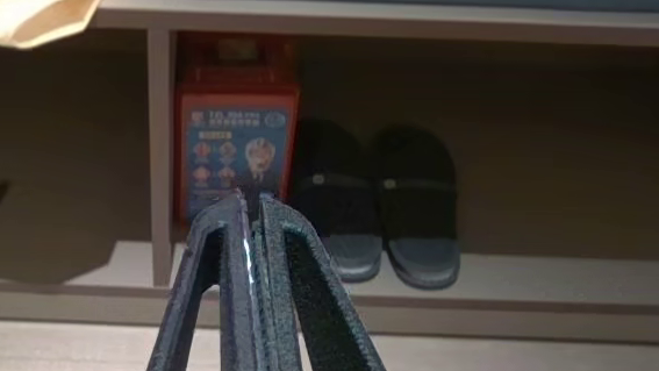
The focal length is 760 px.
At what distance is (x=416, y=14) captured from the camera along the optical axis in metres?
0.68

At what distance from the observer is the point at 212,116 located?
0.84 meters

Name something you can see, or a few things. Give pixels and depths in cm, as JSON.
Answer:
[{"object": "shoe shelf", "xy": [600, 279], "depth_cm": 97.6}, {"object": "divider", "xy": [158, 155], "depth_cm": 73.2}, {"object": "red box", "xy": [235, 126], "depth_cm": 85.4}]

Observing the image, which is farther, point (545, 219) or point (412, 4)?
point (545, 219)

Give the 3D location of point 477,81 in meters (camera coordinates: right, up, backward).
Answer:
(0.220, 0.158, -1.257)

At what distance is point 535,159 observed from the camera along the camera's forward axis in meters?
1.13

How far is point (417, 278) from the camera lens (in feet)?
2.98

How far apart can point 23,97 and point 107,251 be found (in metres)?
0.34

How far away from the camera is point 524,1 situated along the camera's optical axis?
2.300 ft

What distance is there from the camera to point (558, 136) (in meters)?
1.18

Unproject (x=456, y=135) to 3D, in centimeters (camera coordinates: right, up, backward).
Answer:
(17.4, 7.0, -114.9)

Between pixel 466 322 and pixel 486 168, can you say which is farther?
pixel 486 168

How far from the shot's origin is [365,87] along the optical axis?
1.20 metres

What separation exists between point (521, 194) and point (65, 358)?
24.86 inches

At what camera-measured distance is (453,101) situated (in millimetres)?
1206

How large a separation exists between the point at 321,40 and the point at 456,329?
0.52 m

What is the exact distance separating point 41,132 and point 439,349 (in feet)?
2.00
